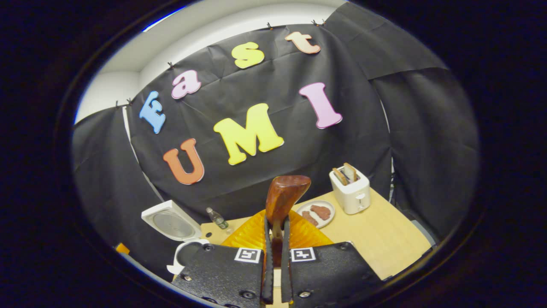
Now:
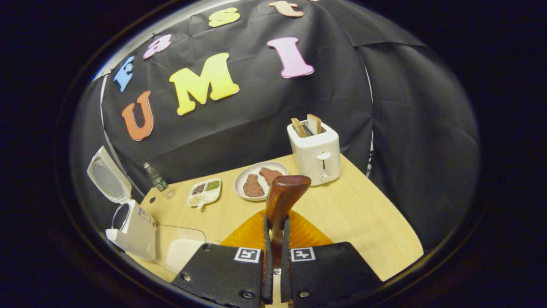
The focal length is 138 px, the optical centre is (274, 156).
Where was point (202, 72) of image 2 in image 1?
[247, 124]
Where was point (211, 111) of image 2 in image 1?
[260, 160]
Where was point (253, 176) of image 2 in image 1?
[306, 212]
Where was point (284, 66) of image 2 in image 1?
[318, 116]
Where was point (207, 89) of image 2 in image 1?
[254, 141]
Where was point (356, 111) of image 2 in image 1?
[376, 145]
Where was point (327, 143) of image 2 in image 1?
[363, 188]
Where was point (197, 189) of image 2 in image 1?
hidden
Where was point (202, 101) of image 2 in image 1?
[252, 153]
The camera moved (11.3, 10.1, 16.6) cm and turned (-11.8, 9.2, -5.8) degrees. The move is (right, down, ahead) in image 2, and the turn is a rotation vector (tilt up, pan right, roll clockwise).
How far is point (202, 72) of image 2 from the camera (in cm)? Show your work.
Same point in image 1: (247, 124)
Lens distortion: too large to triangulate
Estimated depth ≈ 49.3 cm
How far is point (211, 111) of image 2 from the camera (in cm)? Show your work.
Same point in image 1: (260, 160)
Lens distortion: too large to triangulate
Estimated depth ≈ 57.7 cm
